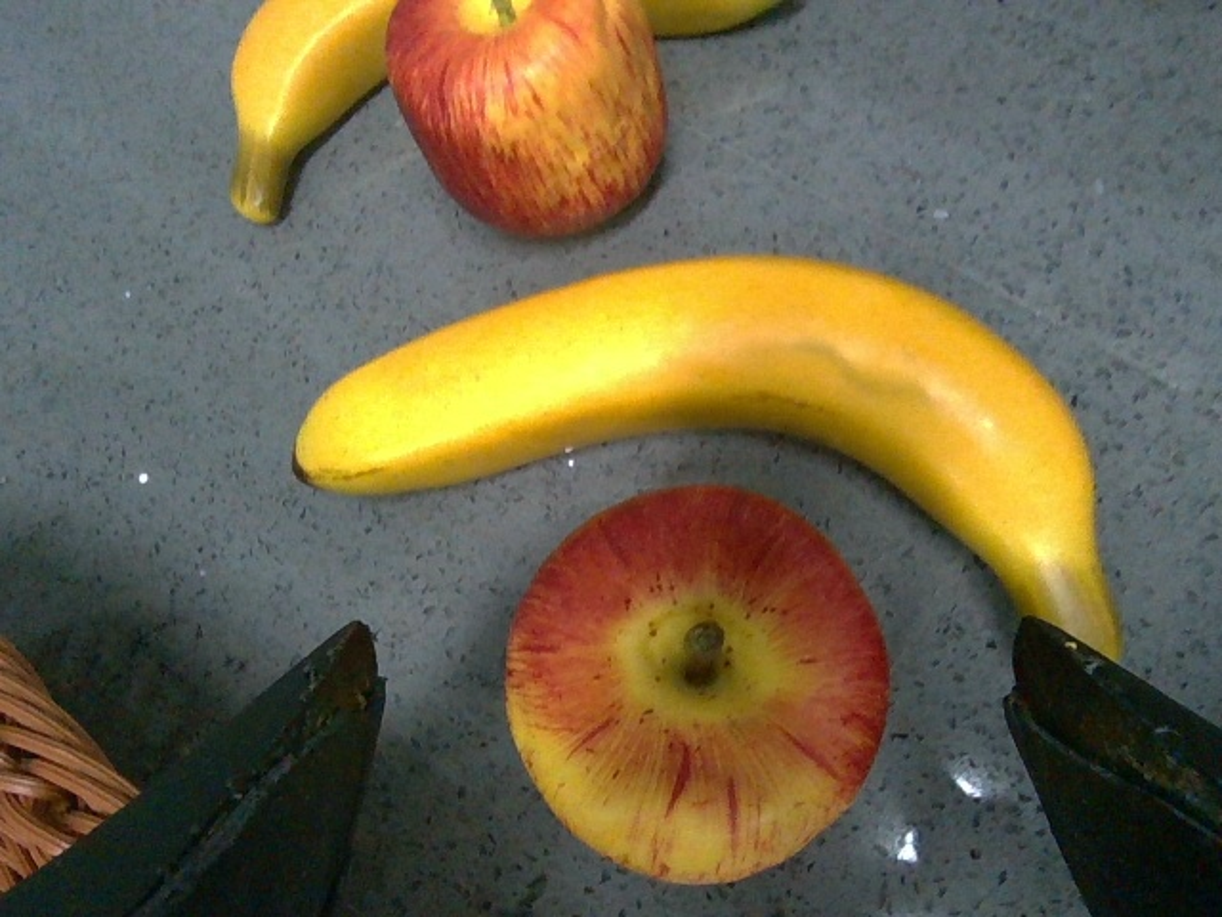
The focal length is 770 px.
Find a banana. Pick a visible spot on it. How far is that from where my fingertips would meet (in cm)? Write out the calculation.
Where the fingertips would meet: at (677, 630), depth ~ 10.2 cm
Banana: at (842, 358), depth ~ 15.7 cm
Ahead = object depth - fingertip depth = 15.7 - 10.2 = 5.5 cm
Right of the fingertips ~ 3.9 cm
Down from the fingertips ~ -4.4 cm
Distance = sqrt(ahead**2 + right**2 + down**2) = sqrt(5.5**2 + 3.9**2 + (-4.4)**2) = 8.1 cm
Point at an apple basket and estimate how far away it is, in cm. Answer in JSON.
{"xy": [62, 788], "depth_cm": 12.9}
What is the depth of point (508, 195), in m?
0.195
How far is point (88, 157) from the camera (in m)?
0.296
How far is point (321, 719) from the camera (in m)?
0.080
